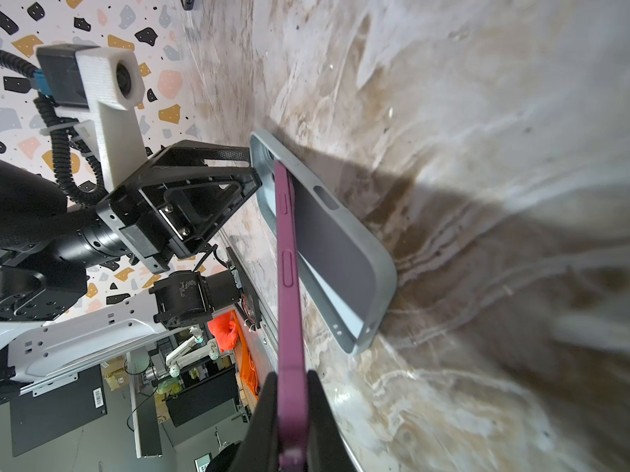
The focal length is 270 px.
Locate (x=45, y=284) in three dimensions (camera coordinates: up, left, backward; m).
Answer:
(-0.041, 0.239, -0.215)

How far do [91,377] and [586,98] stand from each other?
117.4cm

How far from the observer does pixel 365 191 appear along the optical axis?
0.117 meters

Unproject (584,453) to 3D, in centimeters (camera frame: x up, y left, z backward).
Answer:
(-4.9, -6.5, -7.0)

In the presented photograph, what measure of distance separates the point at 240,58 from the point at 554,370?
25.0 cm

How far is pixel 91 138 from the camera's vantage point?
0.588 feet

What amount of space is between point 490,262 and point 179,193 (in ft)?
0.609

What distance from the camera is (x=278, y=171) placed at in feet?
0.493

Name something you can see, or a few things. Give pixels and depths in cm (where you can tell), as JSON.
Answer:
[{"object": "case", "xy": [345, 262]}, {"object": "phone", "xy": [288, 266], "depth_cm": 10.1}]

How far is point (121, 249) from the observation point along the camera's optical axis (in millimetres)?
219

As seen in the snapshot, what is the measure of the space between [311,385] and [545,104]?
89mm

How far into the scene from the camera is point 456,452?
0.360 ft

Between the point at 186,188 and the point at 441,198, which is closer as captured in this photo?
the point at 441,198

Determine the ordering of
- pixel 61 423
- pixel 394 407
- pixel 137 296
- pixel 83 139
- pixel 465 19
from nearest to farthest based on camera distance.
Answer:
pixel 465 19
pixel 394 407
pixel 83 139
pixel 137 296
pixel 61 423

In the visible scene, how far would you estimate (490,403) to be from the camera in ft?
0.296

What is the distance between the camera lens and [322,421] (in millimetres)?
70

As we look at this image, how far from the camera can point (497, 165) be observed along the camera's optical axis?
70mm

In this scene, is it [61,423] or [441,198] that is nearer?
[441,198]
